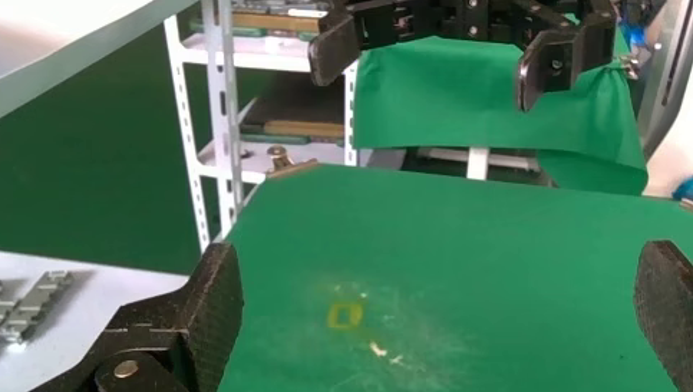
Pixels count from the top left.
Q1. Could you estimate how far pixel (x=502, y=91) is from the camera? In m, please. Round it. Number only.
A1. 1.3

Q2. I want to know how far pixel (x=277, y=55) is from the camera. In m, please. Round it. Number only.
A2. 1.5

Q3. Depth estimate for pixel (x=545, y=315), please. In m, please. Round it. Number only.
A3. 0.6

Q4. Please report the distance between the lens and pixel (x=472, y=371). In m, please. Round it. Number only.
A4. 0.5

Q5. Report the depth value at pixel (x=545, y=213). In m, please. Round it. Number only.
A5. 0.7

